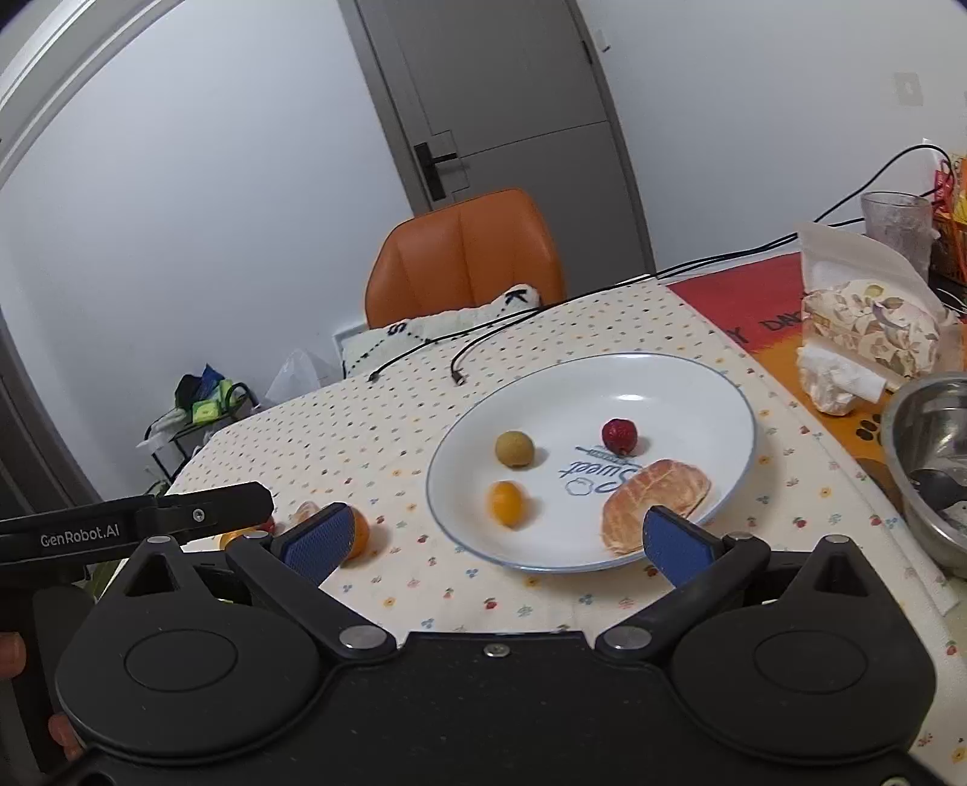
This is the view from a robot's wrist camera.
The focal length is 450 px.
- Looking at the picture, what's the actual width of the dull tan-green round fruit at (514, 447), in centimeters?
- 2.8 cm
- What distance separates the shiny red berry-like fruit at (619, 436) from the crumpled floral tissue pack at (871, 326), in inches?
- 8.5 in
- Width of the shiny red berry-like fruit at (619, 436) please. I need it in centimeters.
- 2.5 cm
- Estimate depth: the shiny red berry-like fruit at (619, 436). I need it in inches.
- 11.3 in
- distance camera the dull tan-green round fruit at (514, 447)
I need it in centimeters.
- 30.8 cm
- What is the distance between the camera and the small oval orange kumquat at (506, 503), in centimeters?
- 26.8 cm
